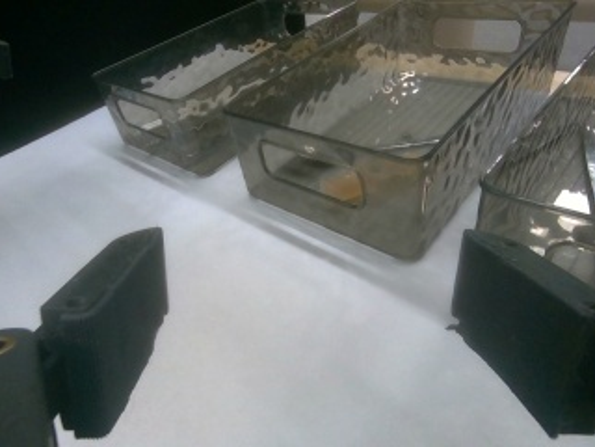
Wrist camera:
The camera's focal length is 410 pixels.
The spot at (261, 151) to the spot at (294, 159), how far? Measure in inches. That's roughly 3 inches.
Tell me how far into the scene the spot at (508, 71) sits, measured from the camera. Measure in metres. The camera is 0.26 metres from the spot at (508, 71).
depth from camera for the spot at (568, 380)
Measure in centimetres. Roughly 7 centimetres.
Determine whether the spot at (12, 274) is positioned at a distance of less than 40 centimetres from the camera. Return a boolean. true
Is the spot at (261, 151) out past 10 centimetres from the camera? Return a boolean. true
